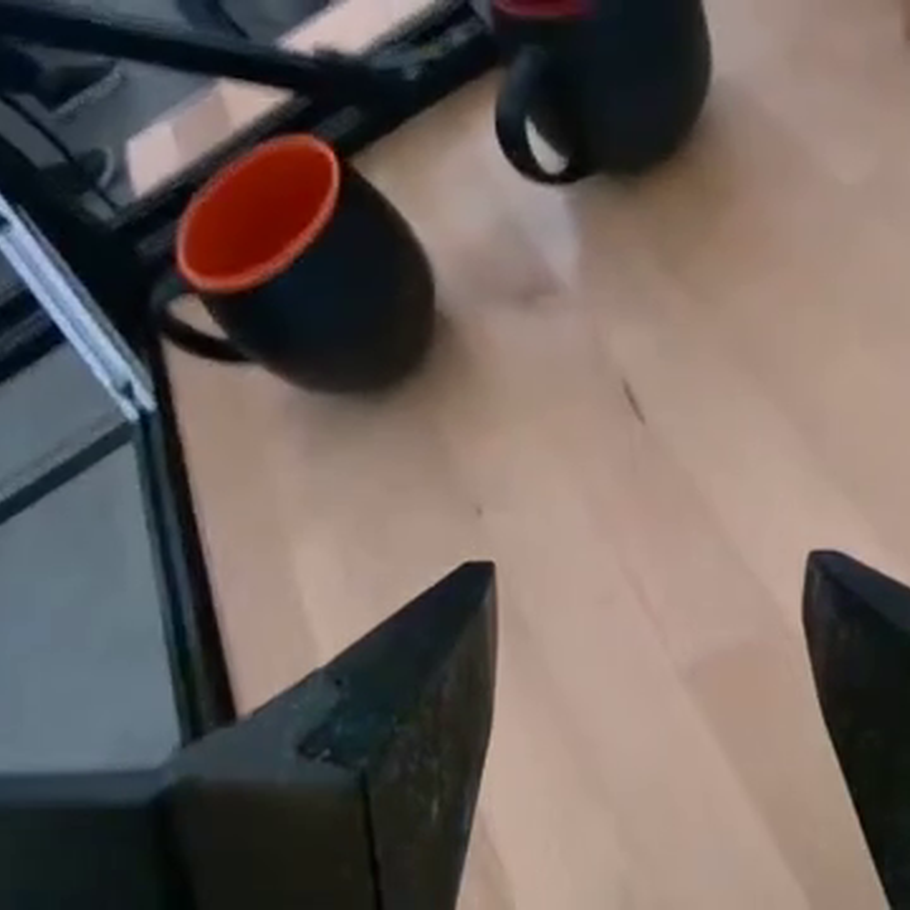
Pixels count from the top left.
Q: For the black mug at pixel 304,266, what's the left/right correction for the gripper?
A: Left 5 in.
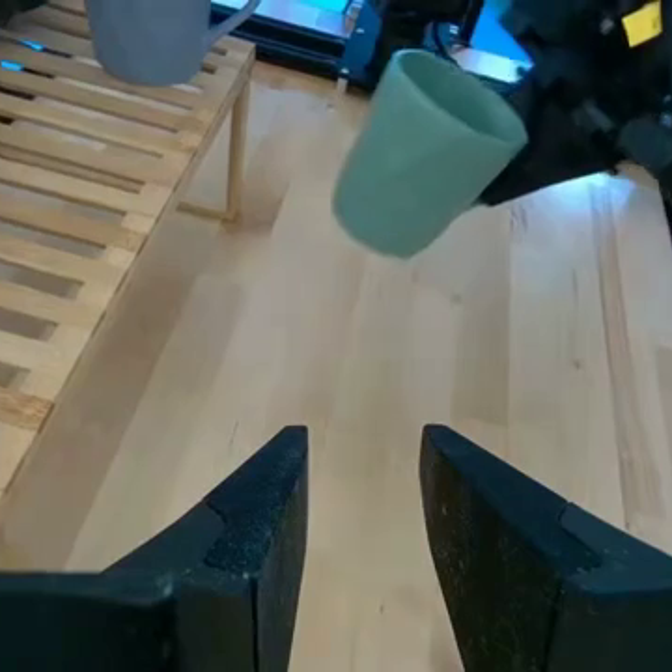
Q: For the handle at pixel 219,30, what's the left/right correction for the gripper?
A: Left 3 in.
